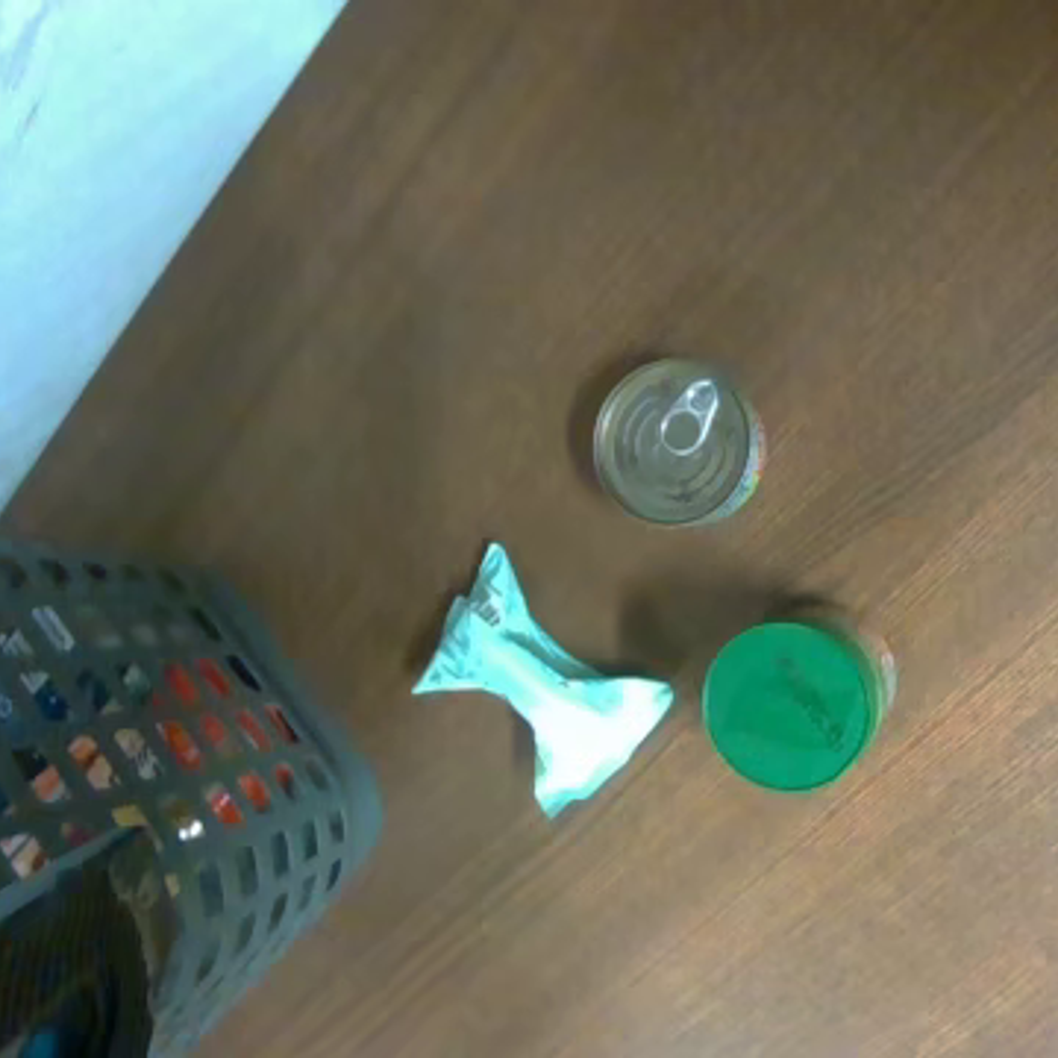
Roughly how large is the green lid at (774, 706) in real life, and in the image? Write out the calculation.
Actual size ~ 6.8 cm
Opposite edges: (703, 706), (880, 706)
Apparent size = 880 - 703 = 177 px
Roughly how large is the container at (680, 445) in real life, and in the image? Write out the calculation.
Actual size ~ 7.8 cm
Opposite edges: (595, 442), (762, 442)
Apparent size = 762 - 595 = 167 px
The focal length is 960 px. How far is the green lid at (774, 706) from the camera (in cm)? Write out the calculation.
Distance from the camera = focal length * actual size / apparent size = 960 * 6.8 / 177 = 36.9 cm
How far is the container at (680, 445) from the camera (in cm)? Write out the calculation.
Distance from the camera = focal length * actual size / apparent size = 960 * 7.8 / 167 = 44.8 cm
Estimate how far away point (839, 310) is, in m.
0.44
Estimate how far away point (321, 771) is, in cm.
48.8
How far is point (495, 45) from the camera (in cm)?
50.1
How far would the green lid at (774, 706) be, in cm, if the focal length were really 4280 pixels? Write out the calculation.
Distance from the camera = focal length * actual size / apparent size = 4280 * 6.8 / 177 = 164.4 cm
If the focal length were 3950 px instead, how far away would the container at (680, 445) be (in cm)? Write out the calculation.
Distance from the camera = focal length * actual size / apparent size = 3950 * 7.8 / 167 = 184.5 cm
